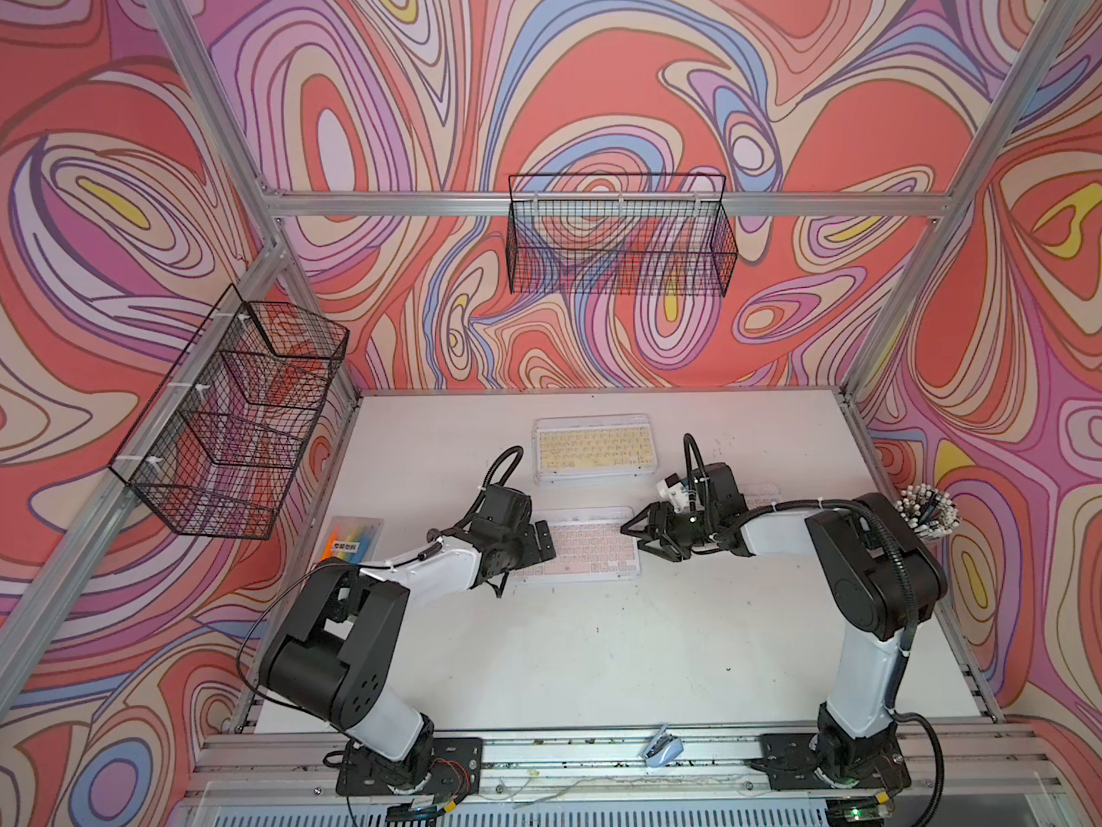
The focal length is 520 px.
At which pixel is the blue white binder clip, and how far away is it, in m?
(664, 748), 0.749 m
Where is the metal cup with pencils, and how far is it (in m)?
(929, 510), 0.844 m
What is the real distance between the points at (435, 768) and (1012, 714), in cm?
89.0
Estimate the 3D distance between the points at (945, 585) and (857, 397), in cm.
82.2
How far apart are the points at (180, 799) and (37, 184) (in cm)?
78.4
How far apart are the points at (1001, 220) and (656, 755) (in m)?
0.974
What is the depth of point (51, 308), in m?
0.556
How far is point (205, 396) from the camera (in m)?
0.731
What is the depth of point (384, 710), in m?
0.564
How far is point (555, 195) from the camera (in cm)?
90.5
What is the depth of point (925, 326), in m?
1.023
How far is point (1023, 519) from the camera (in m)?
0.782
